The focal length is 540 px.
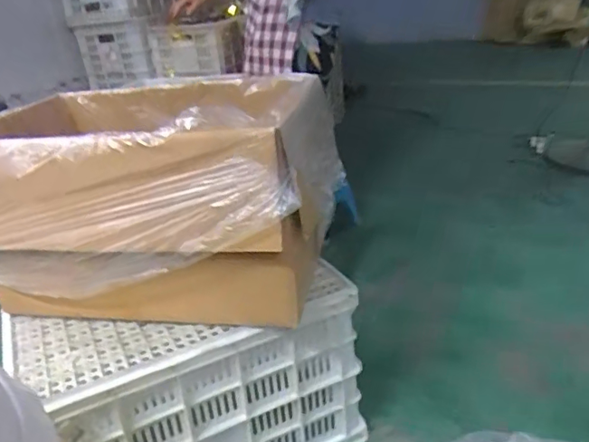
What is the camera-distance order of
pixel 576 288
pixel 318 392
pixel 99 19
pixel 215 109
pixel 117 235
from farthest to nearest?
pixel 99 19
pixel 576 288
pixel 318 392
pixel 117 235
pixel 215 109

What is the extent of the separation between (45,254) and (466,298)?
1264 mm

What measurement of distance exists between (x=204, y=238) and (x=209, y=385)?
0.314 meters

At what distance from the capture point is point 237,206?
82.7cm

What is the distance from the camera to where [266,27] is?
1688mm

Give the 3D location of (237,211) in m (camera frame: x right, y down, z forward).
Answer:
(-0.089, -0.015, 0.827)

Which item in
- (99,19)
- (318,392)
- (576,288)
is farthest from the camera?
(99,19)

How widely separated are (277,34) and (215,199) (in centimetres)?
98.7

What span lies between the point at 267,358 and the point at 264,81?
56.9 cm

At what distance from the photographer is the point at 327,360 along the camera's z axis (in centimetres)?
109.9

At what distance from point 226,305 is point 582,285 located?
1.270 meters

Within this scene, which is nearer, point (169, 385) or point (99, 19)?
point (169, 385)

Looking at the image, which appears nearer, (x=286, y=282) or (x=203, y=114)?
(x=203, y=114)

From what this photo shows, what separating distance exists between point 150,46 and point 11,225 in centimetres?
117.2

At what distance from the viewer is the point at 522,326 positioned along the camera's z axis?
1.656 metres

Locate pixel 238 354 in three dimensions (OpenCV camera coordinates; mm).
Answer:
(-105, 248, 992)

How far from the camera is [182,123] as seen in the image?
0.769 metres

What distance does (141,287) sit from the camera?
39.14 inches

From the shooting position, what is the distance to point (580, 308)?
1.673m

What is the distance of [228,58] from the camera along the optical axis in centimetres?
196.0

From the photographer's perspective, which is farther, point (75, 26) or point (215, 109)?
point (75, 26)

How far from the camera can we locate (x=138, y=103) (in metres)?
1.209

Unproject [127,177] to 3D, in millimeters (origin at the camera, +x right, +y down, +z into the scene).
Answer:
(-272, -71, 855)
